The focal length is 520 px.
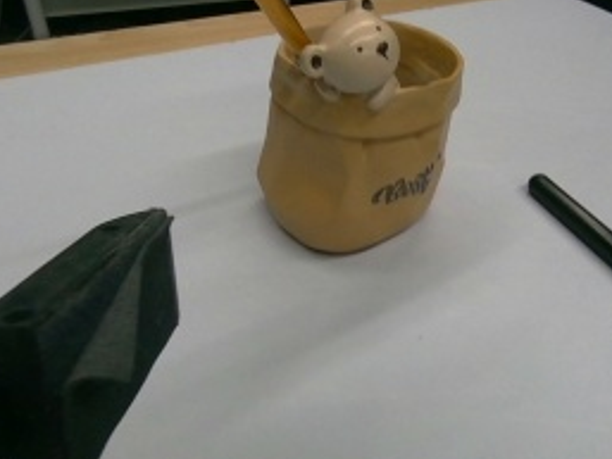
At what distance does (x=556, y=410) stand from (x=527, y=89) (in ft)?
0.846

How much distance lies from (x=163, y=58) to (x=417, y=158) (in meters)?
0.228

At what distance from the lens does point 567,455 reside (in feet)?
0.544

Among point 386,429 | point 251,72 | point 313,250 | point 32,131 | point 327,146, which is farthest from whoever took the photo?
point 251,72

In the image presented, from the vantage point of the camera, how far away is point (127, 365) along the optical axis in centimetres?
8.0

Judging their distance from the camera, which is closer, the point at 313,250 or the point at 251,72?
the point at 313,250

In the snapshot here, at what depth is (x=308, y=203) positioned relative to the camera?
21.2cm

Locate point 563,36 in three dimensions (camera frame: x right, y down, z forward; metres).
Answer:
(0.232, -0.174, 0.440)

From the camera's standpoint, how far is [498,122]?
322mm

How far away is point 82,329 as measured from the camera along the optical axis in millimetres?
70

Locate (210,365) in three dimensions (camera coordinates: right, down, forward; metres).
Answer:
(-0.033, 0.048, 0.187)

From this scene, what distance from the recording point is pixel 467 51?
0.403m

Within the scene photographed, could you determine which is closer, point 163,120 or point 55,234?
point 55,234

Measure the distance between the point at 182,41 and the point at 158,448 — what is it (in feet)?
1.142

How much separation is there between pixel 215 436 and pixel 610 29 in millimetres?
506

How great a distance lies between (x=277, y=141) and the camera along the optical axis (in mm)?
215

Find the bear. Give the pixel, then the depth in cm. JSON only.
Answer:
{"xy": [353, 51], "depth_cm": 16.1}

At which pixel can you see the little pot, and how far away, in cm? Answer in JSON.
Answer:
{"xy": [360, 148], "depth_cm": 19.2}

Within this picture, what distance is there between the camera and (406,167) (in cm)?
20.5
